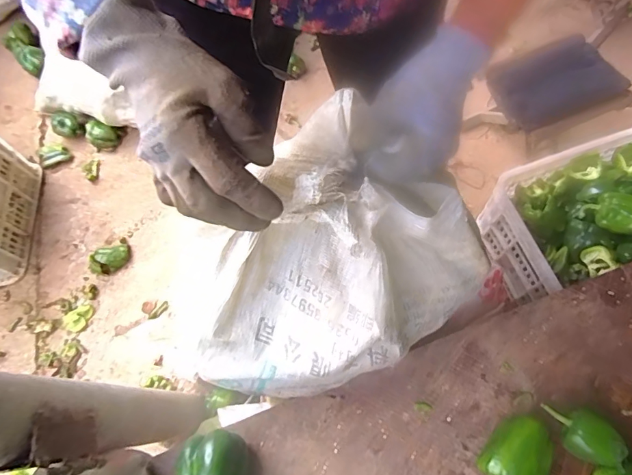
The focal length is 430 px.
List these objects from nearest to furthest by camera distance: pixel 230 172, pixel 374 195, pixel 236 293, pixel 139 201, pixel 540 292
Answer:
pixel 230 172
pixel 374 195
pixel 236 293
pixel 540 292
pixel 139 201

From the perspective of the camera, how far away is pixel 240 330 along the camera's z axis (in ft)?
1.62

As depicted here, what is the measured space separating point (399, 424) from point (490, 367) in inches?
6.43

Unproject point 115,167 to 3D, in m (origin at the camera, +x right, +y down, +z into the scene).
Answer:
(-0.567, -0.203, 1.254)

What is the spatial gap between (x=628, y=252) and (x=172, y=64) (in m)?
0.88

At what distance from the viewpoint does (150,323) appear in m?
1.06

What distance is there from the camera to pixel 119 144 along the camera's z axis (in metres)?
1.28

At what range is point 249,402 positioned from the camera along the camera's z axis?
3.032 feet

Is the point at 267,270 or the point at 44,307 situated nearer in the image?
the point at 267,270

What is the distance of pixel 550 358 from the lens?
0.65 m

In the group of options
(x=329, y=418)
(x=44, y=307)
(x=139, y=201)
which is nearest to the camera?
(x=329, y=418)

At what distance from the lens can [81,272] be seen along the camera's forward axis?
111.9 cm

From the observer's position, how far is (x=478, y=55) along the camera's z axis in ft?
1.02

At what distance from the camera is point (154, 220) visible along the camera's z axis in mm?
1178

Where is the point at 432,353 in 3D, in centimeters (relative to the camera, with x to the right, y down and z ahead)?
(18.2, 17.9, 66.1)

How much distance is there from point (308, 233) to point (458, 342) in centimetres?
35.1

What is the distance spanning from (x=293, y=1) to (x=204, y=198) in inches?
11.07

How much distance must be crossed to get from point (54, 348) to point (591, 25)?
1.82 metres

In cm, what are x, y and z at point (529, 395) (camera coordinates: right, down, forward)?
(31.7, 23.5, 62.5)

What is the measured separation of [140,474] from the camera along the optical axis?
1.981 ft

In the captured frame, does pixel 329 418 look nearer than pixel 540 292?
Yes

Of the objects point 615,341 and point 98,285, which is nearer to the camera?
point 615,341

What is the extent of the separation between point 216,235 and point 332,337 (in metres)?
0.74
